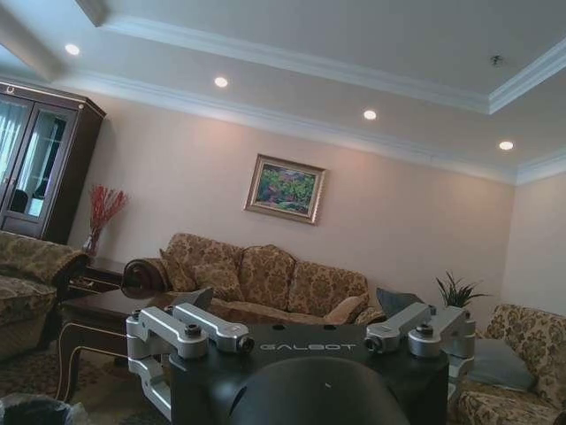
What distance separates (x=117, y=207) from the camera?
11.934 feet

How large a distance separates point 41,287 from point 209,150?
2234 mm

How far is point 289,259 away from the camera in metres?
3.484

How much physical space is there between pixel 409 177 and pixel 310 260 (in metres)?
1.456

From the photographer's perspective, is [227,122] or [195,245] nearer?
[195,245]

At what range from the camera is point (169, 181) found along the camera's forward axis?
12.365 feet

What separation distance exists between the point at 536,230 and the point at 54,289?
13.810 ft

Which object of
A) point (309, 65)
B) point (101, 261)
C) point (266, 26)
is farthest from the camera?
point (101, 261)

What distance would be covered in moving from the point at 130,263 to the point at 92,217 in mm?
1121

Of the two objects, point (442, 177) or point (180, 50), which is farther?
point (442, 177)

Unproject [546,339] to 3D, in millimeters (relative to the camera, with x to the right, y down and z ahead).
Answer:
(1635, 760, 2092)

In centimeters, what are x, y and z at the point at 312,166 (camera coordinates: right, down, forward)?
(37.5, -53.1, 381.6)

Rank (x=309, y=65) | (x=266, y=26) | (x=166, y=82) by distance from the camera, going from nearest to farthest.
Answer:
(x=266, y=26) < (x=309, y=65) < (x=166, y=82)

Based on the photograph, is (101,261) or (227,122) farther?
(227,122)

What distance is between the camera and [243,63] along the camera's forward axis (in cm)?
298.4

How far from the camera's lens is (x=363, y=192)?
150.74 inches

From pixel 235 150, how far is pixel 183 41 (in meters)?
1.245

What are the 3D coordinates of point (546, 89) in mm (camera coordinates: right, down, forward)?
(1923, -898, 2453)

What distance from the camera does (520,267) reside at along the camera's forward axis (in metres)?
3.548

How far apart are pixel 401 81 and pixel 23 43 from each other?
3.608 metres

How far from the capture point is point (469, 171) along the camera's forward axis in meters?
3.902

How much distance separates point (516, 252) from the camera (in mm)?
3656

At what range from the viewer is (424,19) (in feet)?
7.263
